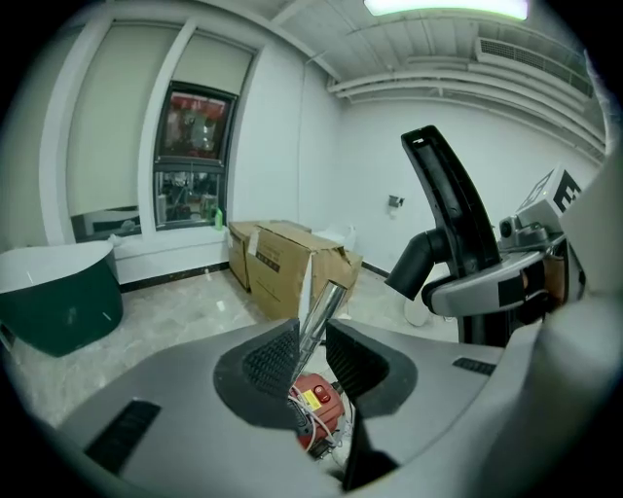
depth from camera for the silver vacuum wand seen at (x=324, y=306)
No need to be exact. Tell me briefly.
17 cm from the camera.

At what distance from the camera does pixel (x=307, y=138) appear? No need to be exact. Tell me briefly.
161 cm, roughly.

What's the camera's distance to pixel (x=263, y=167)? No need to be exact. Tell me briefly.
Its depth is about 138 cm.

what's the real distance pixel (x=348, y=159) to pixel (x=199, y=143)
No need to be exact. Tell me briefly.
Around 190 cm.

